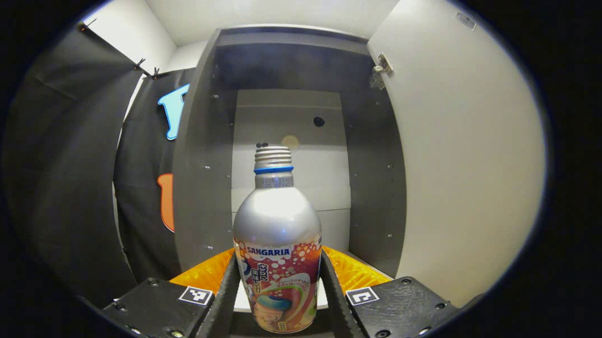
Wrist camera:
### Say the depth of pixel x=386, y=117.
~32.0cm

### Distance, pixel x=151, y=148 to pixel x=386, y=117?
~86.8cm

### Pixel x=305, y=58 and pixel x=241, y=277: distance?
~45.9cm

